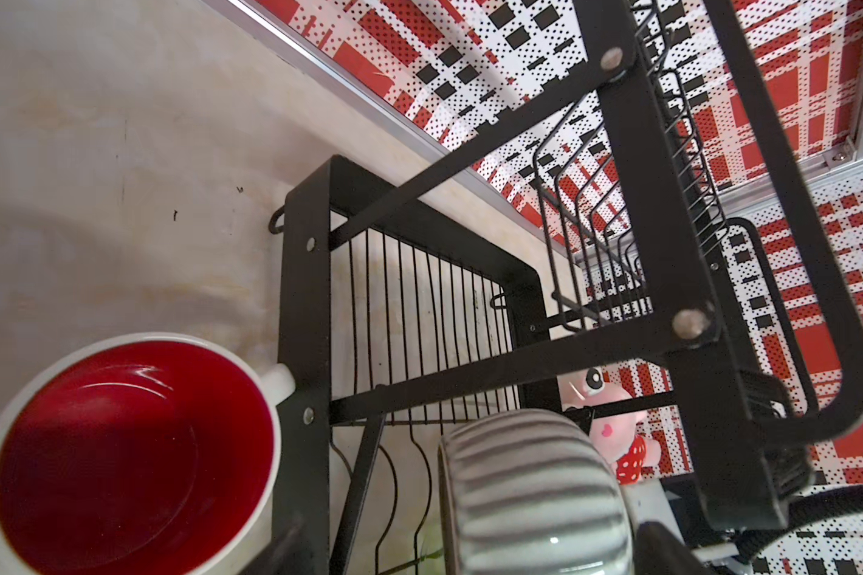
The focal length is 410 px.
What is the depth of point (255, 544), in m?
0.228
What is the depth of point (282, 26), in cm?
37.6
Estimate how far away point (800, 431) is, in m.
0.103
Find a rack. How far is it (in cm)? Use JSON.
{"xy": [304, 318], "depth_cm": 23.2}
